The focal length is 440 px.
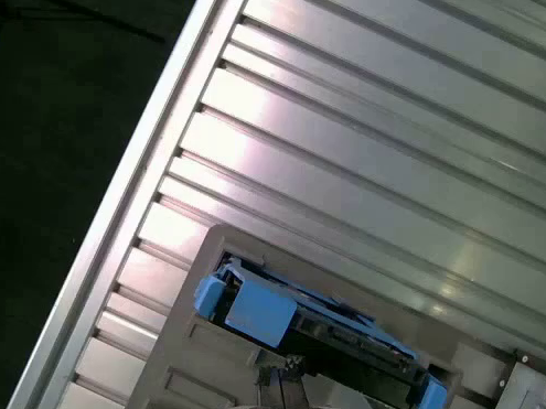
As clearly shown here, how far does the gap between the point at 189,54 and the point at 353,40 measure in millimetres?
133

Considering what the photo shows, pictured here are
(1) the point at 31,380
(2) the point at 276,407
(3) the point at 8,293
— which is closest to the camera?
(2) the point at 276,407

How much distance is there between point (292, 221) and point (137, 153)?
13.6cm

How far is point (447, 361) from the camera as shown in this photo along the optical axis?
1.139 ft

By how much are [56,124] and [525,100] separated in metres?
1.143

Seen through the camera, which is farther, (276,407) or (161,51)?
(161,51)

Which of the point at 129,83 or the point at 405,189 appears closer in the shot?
the point at 405,189

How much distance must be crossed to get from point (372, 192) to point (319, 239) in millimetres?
58

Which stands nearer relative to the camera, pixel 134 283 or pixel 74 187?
pixel 134 283

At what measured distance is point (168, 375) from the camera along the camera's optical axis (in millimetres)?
332

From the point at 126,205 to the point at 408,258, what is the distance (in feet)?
0.756

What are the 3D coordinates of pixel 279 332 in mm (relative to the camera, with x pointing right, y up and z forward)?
(3, -57, 192)

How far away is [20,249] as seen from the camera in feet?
3.826

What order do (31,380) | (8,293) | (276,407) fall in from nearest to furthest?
(276,407) < (31,380) < (8,293)

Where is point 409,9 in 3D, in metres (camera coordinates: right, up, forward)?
(0.111, 0.158, 0.361)

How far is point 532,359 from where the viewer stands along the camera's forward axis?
1.143 ft

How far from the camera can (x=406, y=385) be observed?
197 mm

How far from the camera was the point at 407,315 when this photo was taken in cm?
34.8

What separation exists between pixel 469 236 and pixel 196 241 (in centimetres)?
22.0

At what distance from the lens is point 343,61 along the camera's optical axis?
0.358 m

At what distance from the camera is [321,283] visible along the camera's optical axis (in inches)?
13.68

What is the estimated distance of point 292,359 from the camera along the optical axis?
193 millimetres

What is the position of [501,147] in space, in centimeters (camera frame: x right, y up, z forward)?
(18.5, 4.6, 36.1)
